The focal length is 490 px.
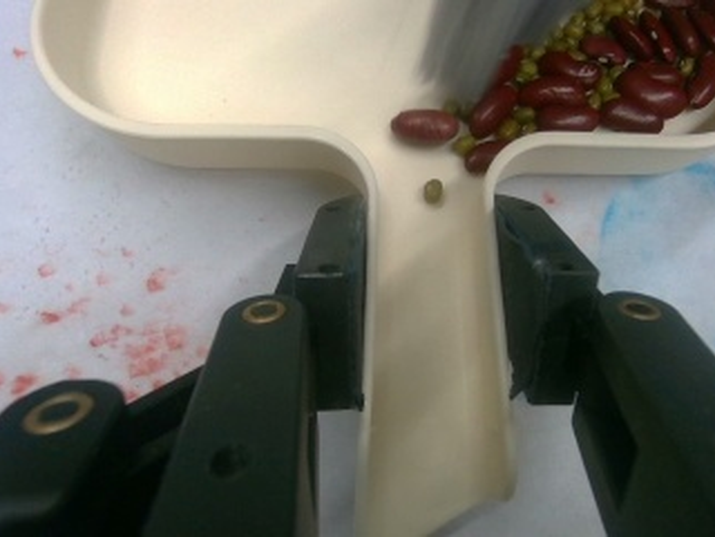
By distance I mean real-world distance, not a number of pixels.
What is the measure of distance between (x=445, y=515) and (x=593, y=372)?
0.143ft

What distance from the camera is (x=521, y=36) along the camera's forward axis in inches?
4.54

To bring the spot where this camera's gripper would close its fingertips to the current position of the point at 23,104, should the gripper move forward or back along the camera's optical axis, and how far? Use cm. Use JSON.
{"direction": "forward", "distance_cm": 2.6}

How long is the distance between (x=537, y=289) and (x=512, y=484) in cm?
4.0

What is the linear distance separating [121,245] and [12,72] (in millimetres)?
59

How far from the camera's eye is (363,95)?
11.6 cm

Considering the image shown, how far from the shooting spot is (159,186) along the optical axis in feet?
0.411

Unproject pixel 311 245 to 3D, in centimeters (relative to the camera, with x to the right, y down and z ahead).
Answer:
(-0.7, -0.4, 7.7)

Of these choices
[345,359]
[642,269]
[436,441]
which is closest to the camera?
[345,359]

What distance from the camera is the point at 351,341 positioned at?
7.0 cm

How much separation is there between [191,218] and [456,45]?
0.257 feet

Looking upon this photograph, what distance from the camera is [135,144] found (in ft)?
0.327

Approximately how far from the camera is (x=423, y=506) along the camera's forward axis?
89 mm

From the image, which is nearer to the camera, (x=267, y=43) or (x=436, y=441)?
(x=436, y=441)

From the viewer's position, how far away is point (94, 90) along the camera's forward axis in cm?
11.3

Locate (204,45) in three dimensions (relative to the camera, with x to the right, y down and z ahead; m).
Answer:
(-0.037, -0.055, 0.123)

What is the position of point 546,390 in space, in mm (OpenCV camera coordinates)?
(28, 18, 70)

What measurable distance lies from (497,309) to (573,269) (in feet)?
0.092

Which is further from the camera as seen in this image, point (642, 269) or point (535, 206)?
point (642, 269)

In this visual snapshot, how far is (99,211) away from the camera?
4.90 inches

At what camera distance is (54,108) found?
0.132 meters

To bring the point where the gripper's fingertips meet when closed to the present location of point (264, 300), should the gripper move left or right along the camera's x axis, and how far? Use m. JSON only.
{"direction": "left", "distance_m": 0.027}

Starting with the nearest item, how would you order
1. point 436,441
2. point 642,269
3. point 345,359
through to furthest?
point 345,359 → point 436,441 → point 642,269

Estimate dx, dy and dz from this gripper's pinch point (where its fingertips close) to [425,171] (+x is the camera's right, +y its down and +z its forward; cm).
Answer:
(0.1, -1.7, 0.1)

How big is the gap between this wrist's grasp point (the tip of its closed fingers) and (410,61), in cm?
4.8

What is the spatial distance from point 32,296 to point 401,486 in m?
0.096

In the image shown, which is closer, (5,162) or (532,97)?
(532,97)
